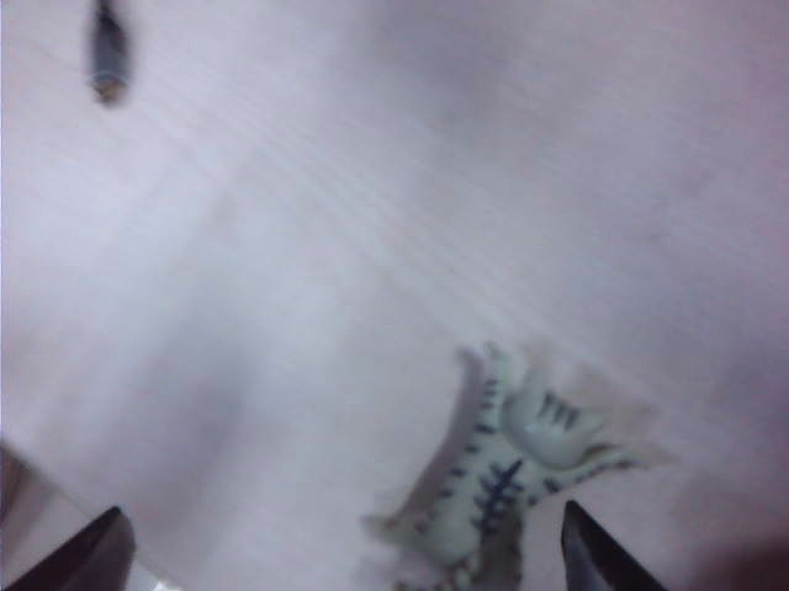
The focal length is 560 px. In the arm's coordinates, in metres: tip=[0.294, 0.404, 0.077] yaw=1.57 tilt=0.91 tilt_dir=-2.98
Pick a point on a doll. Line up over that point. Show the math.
Doll: pixel (506, 474)
Going straight down, the gripper lands at: (400, 508)
Gap right in the picture ≈ 0.026 m
Gap up in the picture ≈ 0.007 m
Picture right, in the arm's axes = (cos(yaw), sin(yaw)) = (cos(1.57), sin(1.57)) = (0.001, 1.000)
Picture up, in the arm's axes = (-sin(yaw), cos(yaw)) = (-1.000, 0.001)
Move = gap right × picture right + gap up × picture up = 0.026 × (0.001, 1.000) + 0.007 × (-1.000, 0.001) = (-0.007, 0.026) m
Goal = tip + move = (0.294, 0.404) + (-0.007, 0.026) = (0.287, 0.430) m
Length of the move = √((-0.007)² + 0.026²) = 0.027 m
Lined up to begin with (within 0.02 m)? 0.027 ≥ 0.02, so no
